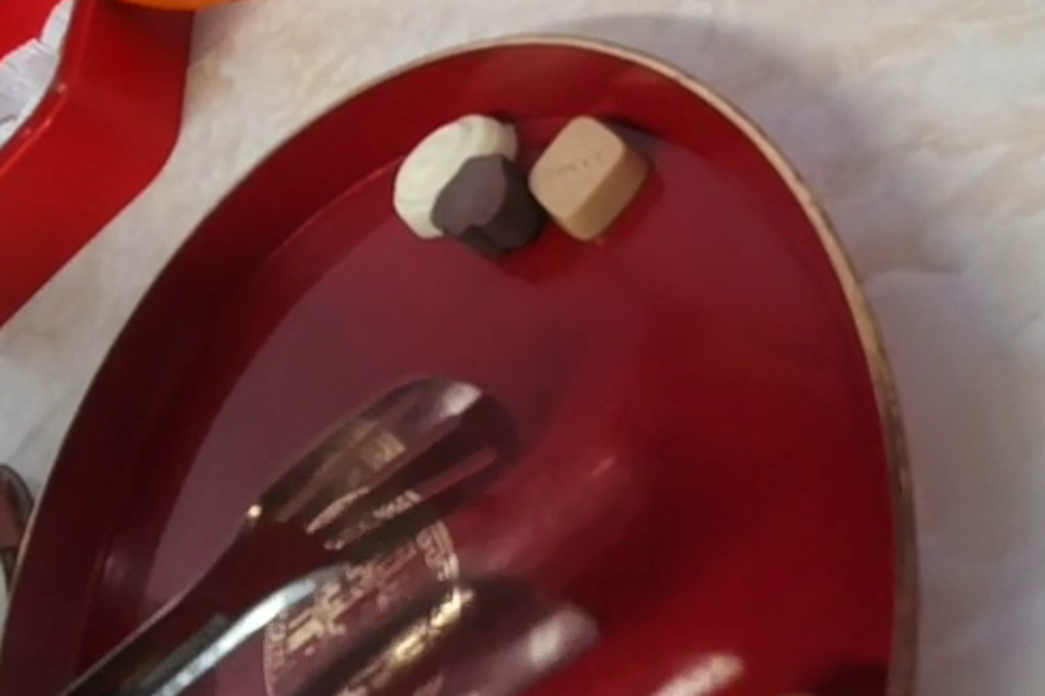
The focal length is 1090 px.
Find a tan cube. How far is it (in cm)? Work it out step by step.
Location: (590, 174)
Edge pixels: (553, 217), (621, 135)
Apparent size = √((621 - 553)² + (217 - 135)²) = 107 px
Actual size ≈ 2.5 cm
Depth = focal length · actual size / apparent size = 1090 · 2.5 / 107 = 25.5 cm
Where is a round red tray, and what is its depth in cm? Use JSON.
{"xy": [691, 353], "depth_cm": 23.0}
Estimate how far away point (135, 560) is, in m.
0.329
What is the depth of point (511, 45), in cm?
27.1
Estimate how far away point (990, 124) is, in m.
0.213
